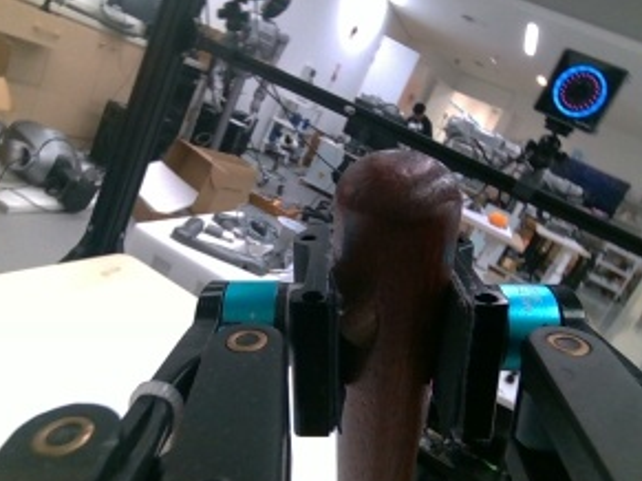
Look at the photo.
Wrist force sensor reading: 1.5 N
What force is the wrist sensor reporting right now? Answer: The wrist sensor is reporting 1.5 N.
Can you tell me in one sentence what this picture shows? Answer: A black robot gripper with teal parts is holding a dark brown, rounded rod upright in a cluttered lab-like room.
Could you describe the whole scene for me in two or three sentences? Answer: In the foreground, a pair of black jaws grips a smooth, dark brown rod above a pale table surface. Behind it is a busy indoor workspace with an open box, cables, tables and assorted equipment. A square black device with a glowing blue ring stands at the upper right, and a dark-haired person can be seen far in the background.
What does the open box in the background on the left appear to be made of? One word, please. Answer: Cardboard
Which one is closer up, the point at x=444, y=65 or the handle @ x=396, y=234? Answer: Should be the handle @ x=396, y=234.
Along the viewing direction, how far away is the point at x=87, y=45? Answer: That's 281 cm.
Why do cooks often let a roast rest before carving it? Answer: So it keeps more of its juices
